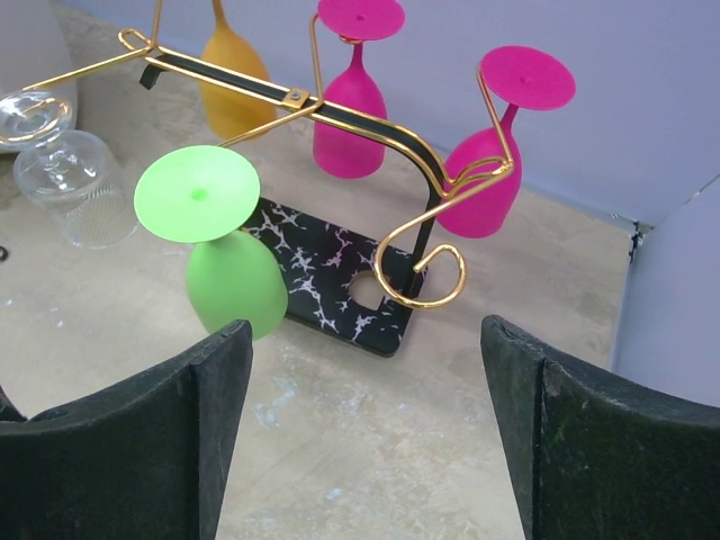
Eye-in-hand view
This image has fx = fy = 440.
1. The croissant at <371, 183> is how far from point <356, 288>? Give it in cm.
not found
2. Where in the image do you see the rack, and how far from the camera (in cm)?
<349, 113>, 32.5cm
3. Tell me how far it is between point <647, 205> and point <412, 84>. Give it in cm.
39.1cm
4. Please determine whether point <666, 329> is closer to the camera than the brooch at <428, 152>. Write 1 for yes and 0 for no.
brooch not visible
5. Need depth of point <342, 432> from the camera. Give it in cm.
48.9cm
